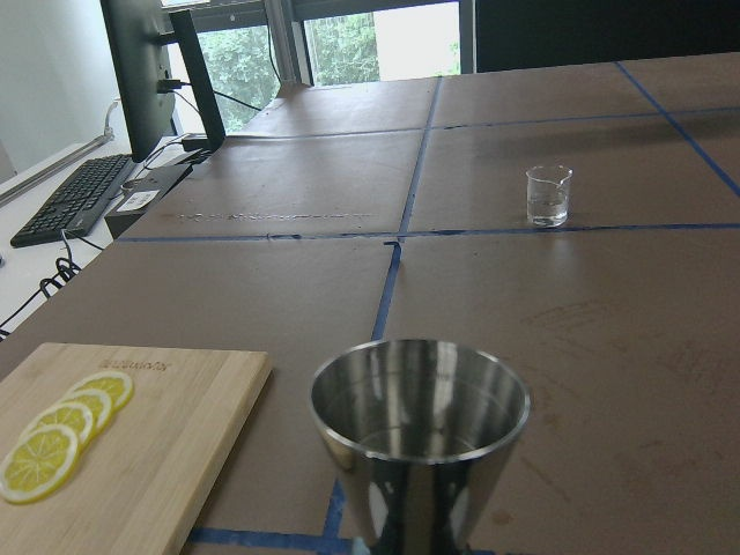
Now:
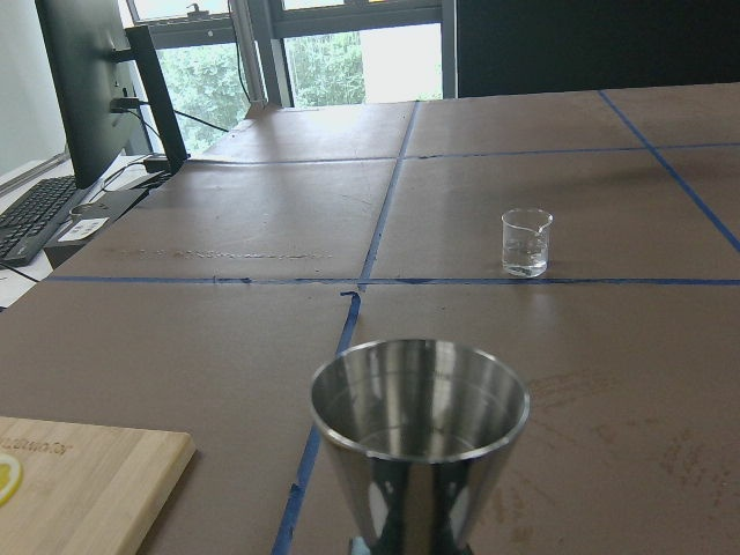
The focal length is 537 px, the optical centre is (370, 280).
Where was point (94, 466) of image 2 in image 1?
[192, 376]
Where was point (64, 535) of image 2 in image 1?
[178, 424]
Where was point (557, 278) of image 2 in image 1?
[577, 226]
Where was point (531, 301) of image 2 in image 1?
[554, 245]
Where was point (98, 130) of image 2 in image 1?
[149, 109]
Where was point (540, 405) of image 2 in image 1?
[564, 326]
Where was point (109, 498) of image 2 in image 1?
[210, 398]
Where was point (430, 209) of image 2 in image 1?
[458, 173]
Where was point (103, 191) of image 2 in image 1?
[146, 169]
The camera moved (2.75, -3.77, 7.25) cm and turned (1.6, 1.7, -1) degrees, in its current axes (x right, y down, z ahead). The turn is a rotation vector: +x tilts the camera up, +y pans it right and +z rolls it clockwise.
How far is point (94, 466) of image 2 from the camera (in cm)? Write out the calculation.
Match in image 1: (192, 376)
Lens distortion: small
Corrected for the turn = (192, 376) rotated by (-1.6, -1.7, 1) degrees = (171, 389)
Disparity in x = 171 - 94 = 77 px
Pixels from centre = 171 - 370 = -199 px
Depth = (focal length * move right - pixels from centre * move ahead) / disparity = (537 * 2.75 - (-199) * 7.25) / 77 = (1476.75 - (-1442.75)) / 77 = 2919.5 / 77 = 37.9 cm
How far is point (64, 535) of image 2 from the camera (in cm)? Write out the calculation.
Match in image 1: (178, 424)
Lens distortion: small
Corrected for the turn = (178, 424) rotated by (-1.6, -1.7, 1) degrees = (156, 438)
Disparity in y = 438 - 535 = -97 px
Pixels from centre = 438 - 280 = 158 px
Depth = (focal length * move down - pixels from centre * move ahead) / disparity = (537 * (-3.77) - 158 * 7.25) / (-97) = (-2024.49 - 1145.5) / (-97) = -3169.99 / (-97) = 32.7 cm
